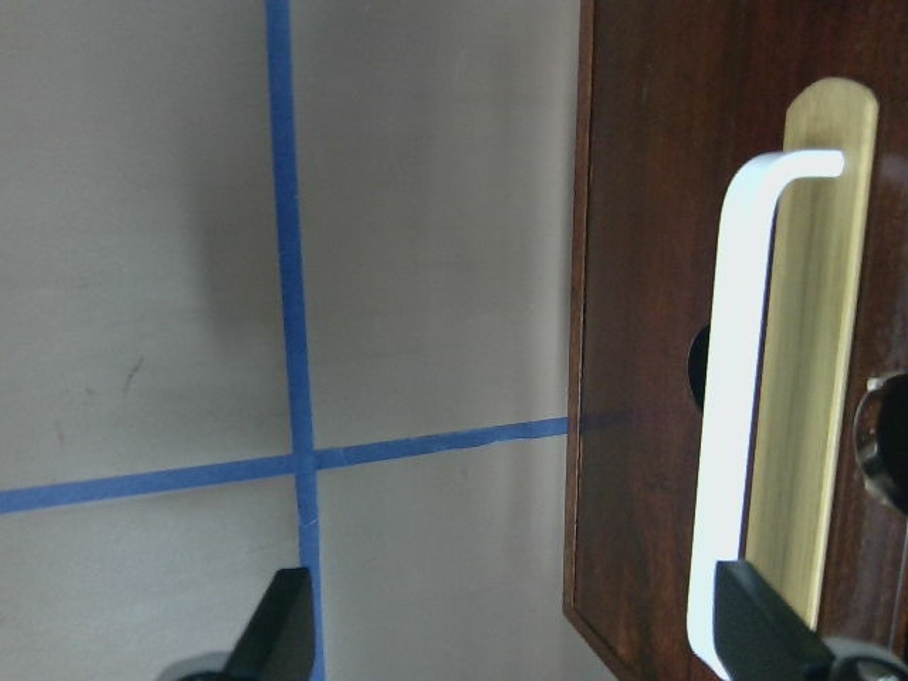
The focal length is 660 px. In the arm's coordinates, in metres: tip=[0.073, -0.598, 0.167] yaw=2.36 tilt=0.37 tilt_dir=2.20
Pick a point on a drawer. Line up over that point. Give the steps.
Drawer: pixel (639, 284)
Where the gripper would land: (356, 406)
Error right in the picture: about 0.117 m
Error up in the picture: about 0.058 m
Picture right, in the arm's axes = (cos(yaw), sin(yaw)) = (cos(2.36), sin(2.36)) = (-0.710, 0.704)
Picture up, in the arm's axes = (-sin(yaw), cos(yaw)) = (-0.704, -0.710)
Move = error right * picture right + error up * picture up = 0.117 * (-0.710, 0.704) + 0.058 * (-0.704, -0.710) = (-0.124, 0.041) m
New position = tip + move = (0.073, -0.598) + (-0.124, 0.041) = (-0.051, -0.557) m
Distance to move = sqrt((-0.124)^2 + 0.041^2) = 0.131 m
Lined up before the move (within 0.02 m)? 0.131 >= 0.02, so no
